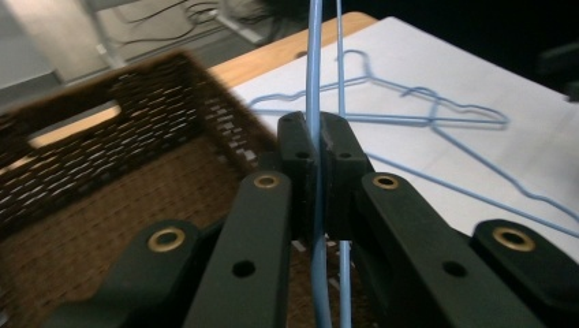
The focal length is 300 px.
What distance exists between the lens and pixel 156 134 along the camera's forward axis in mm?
375

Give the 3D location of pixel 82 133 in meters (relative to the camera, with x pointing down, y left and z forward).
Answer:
(-0.033, 0.217, 0.309)

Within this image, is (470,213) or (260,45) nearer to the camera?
(470,213)

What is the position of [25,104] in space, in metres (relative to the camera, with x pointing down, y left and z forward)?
(-0.052, 0.230, 0.256)

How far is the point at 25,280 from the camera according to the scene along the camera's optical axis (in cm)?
27.3

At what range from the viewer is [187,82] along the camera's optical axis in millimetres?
356

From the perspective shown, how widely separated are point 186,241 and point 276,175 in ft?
0.098

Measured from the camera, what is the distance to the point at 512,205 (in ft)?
1.192

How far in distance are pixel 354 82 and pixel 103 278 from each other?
0.444 meters

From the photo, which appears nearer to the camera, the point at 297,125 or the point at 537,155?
the point at 297,125

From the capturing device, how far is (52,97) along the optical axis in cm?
26.8

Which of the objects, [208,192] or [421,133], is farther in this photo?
[421,133]

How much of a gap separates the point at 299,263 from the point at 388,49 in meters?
0.471

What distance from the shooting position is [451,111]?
1.557ft

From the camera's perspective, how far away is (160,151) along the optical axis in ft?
1.245

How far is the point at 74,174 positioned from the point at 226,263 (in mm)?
356

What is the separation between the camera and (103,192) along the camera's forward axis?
33.8 cm
